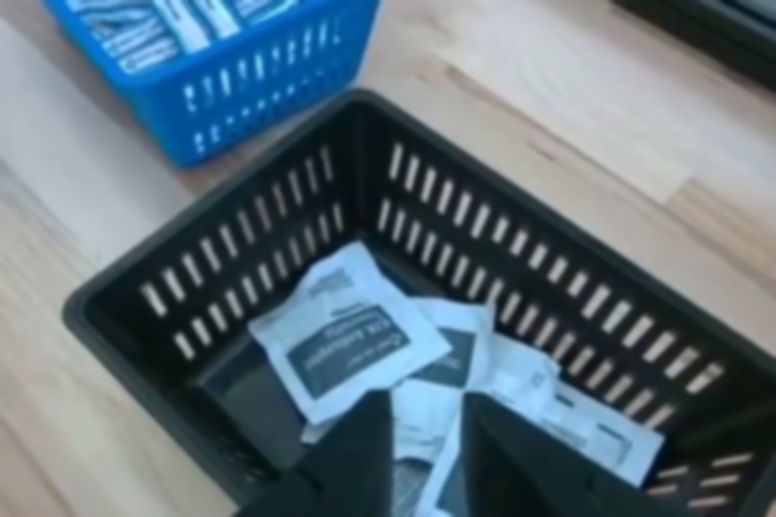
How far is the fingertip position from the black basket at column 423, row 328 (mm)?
88 mm
